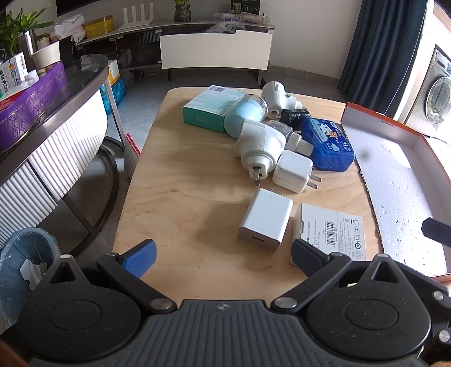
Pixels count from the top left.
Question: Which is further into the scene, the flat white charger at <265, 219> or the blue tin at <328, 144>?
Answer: blue tin

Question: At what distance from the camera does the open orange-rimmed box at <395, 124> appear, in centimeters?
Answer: 31.2

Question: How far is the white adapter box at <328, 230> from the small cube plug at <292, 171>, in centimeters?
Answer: 7.7

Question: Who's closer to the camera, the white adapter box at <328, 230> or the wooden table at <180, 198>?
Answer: white adapter box

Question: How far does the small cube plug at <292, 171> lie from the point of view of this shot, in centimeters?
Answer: 22.2

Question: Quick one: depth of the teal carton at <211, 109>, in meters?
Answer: 0.287

